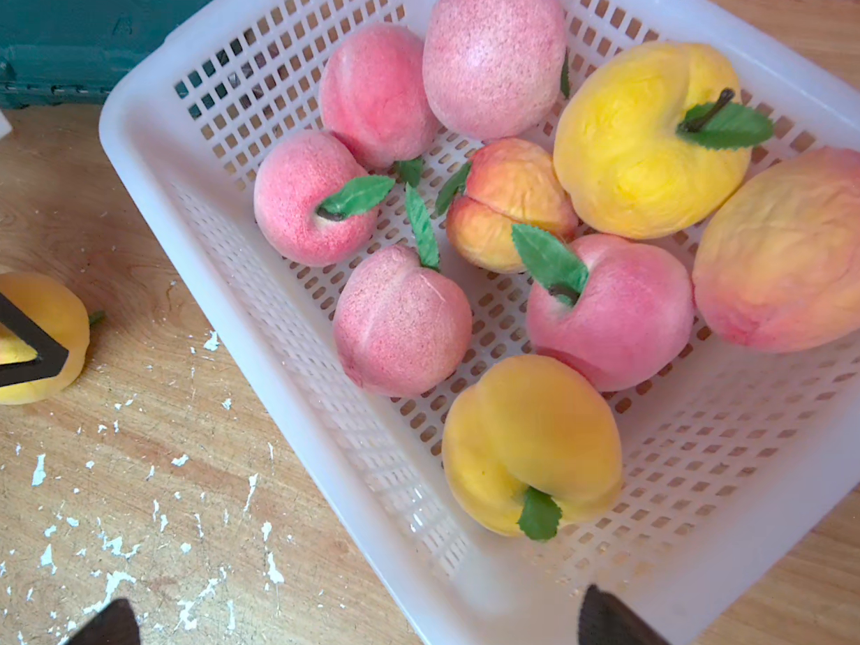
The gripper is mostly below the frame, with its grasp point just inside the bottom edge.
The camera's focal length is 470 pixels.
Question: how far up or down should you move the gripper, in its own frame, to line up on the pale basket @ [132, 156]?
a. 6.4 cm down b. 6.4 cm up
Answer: b.

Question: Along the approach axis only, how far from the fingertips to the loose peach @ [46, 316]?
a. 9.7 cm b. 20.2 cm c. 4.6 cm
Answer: b.

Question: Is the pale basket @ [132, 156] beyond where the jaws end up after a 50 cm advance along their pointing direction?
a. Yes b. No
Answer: b.

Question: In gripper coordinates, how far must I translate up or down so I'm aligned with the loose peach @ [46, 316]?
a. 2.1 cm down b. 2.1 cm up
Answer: a.

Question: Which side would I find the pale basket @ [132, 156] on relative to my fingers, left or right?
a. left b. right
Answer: a.

